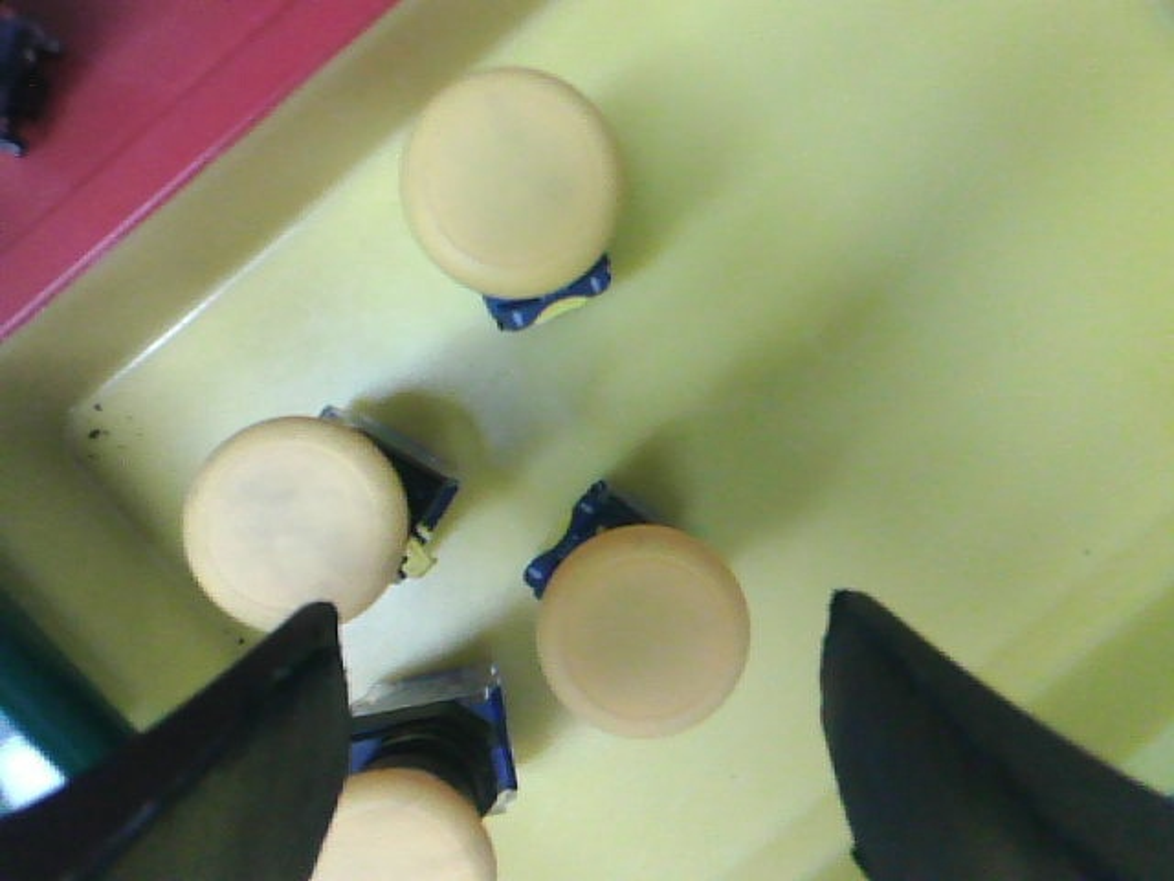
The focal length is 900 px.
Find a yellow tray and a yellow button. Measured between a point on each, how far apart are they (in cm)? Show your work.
Yellow tray: pixel (874, 353), depth ≈ 23.2 cm
Yellow button: pixel (510, 160), depth ≈ 15.5 cm
Offset in the image plane ≈ 9.1 cm
Depth offset = 23.2 - 15.5 = 7.7 cm
Distance = sqrt(offset in the image plane^2 + depth offset^2) = sqrt(9.1^2 + 7.7^2) = 11.9 cm
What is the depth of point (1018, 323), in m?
0.23
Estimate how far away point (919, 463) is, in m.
0.23
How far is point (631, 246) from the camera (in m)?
0.23
